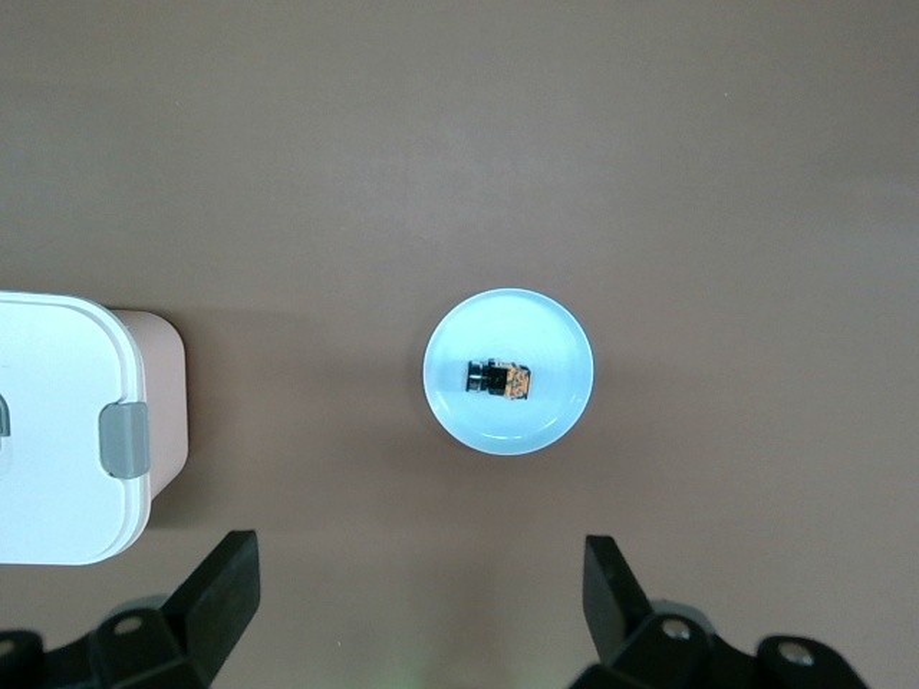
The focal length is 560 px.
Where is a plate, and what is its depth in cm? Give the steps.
Pixel: (509, 326)
Edges: (424, 371), (592, 371)
Apparent size = 592 - 424 = 168 px
Physical size ~ 18.2 cm
Distance = focal length * physical size / apparent size = 560 * 18.2 / 168 = 60.7 cm
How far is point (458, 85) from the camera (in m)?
0.573
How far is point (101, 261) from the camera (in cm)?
59.6
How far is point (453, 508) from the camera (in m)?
0.645
